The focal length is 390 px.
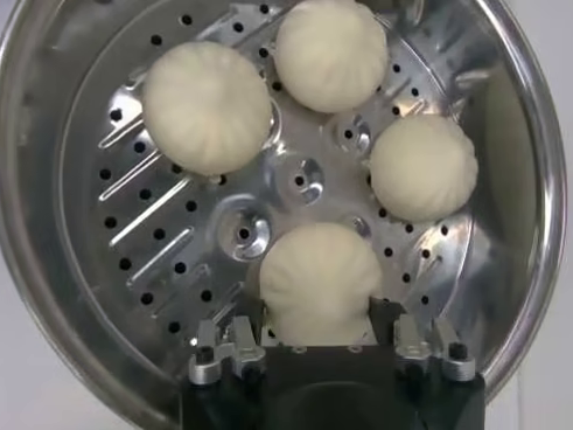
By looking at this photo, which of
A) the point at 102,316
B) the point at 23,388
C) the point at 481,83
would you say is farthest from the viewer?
the point at 23,388

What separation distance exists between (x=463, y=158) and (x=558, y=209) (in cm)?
6.7

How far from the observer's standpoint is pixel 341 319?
221 millimetres

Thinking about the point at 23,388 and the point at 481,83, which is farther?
the point at 23,388

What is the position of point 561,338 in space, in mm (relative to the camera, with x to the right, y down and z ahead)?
(311, 139, 417)

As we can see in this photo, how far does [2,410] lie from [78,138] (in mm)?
258

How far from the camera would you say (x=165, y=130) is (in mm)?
205

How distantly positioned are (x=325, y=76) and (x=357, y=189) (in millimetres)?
76

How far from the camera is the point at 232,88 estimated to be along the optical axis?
0.683ft

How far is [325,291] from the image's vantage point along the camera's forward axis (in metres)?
0.221

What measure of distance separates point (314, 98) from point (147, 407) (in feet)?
0.623

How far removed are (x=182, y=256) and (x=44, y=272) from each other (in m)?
0.083

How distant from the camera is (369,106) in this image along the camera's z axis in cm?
26.5

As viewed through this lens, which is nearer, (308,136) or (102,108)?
(102,108)

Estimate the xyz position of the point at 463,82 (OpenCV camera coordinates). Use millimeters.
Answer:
(127, -94, 270)

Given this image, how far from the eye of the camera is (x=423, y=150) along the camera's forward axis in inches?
9.04

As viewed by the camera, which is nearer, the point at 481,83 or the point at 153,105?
the point at 153,105

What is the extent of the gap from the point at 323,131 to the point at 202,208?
0.309 ft

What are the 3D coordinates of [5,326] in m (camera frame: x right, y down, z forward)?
(-0.238, 0.094, 0.330)

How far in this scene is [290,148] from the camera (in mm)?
250

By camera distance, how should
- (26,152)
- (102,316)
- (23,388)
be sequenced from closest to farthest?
(26,152)
(102,316)
(23,388)

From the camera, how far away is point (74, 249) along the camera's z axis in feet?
0.682

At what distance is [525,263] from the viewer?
0.232m
